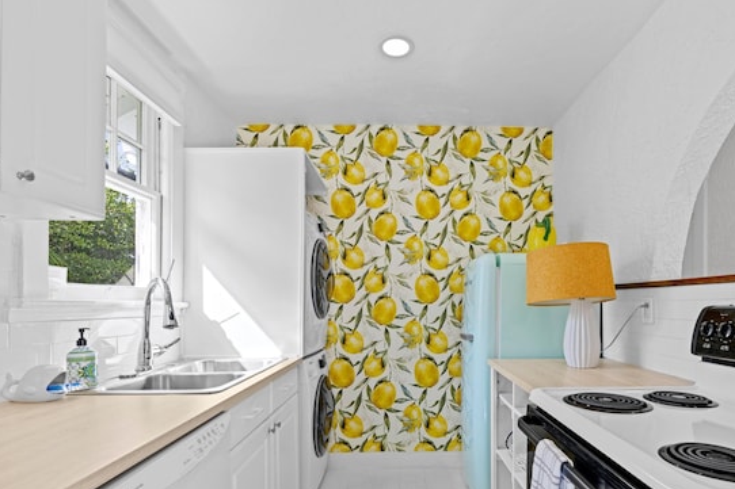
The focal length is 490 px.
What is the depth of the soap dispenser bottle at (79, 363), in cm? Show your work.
Opposite edges: (80, 327), (80, 391)
True size ≈ 21.9 cm
Apparent size = 391 − 327 = 64 px
Distance = focal length × true size / apparent size = 490 × 21.9 / 64 = 167.7 cm
